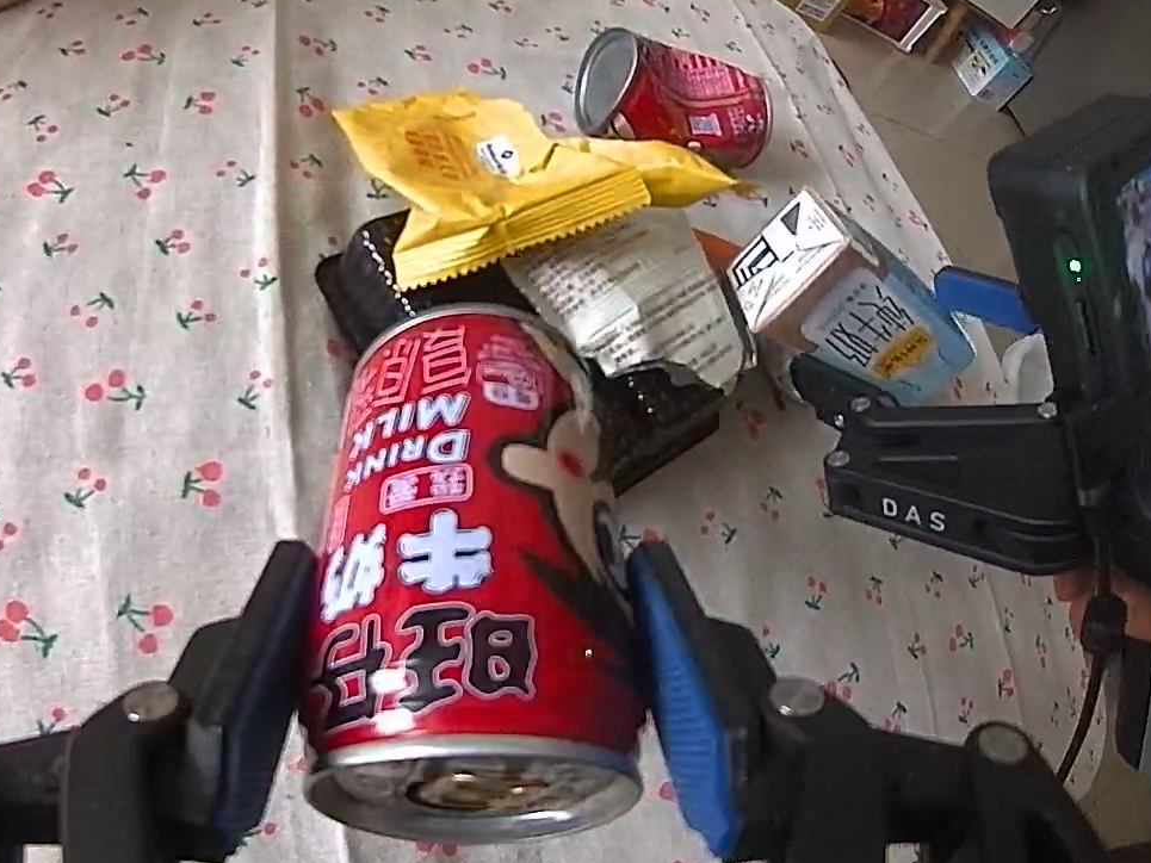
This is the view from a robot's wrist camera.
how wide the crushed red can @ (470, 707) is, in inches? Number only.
1.7

